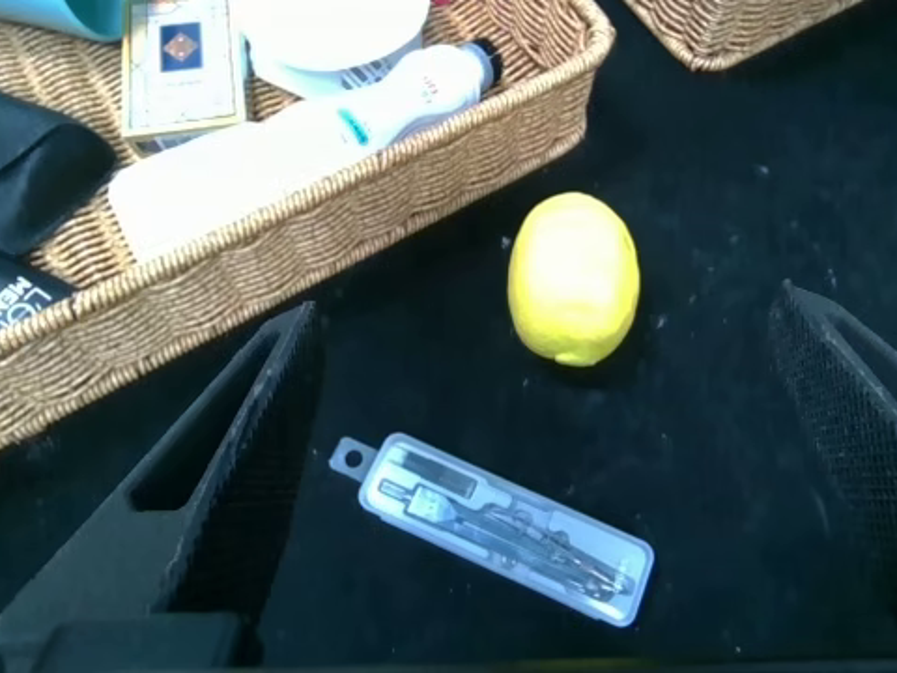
| true width of the lemon | 5.6 centimetres |
